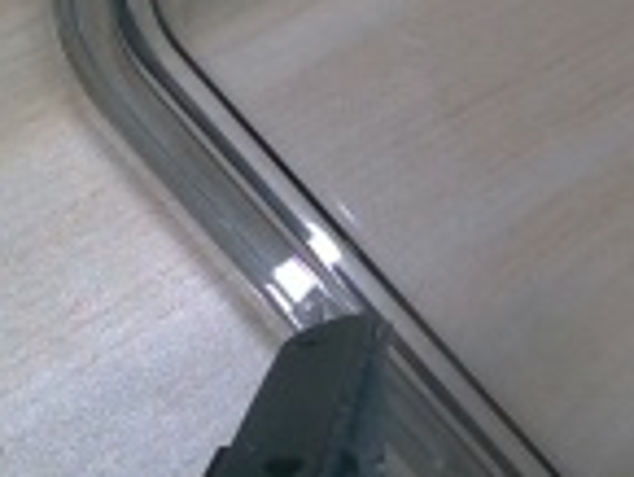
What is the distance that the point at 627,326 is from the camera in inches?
4.99

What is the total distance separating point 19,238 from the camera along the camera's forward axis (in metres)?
0.116

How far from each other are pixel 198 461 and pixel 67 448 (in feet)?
0.046

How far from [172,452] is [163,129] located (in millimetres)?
42

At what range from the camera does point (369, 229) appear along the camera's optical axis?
0.413 feet

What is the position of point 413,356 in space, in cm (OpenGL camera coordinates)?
(1.2, -1.5, -11.8)

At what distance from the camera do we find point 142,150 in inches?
4.91

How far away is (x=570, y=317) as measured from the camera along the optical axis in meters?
0.125

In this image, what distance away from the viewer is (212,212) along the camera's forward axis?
0.402 ft

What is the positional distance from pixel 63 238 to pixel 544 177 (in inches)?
2.59

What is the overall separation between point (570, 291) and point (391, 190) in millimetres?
28

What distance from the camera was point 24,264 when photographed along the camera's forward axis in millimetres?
115

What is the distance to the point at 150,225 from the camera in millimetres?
120

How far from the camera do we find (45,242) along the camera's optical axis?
0.116 meters

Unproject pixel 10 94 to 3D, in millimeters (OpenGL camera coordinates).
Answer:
(-37, 17, -125)

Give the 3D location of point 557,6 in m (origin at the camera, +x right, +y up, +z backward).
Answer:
(0.039, 0.037, -0.153)

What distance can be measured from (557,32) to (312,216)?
0.055 m
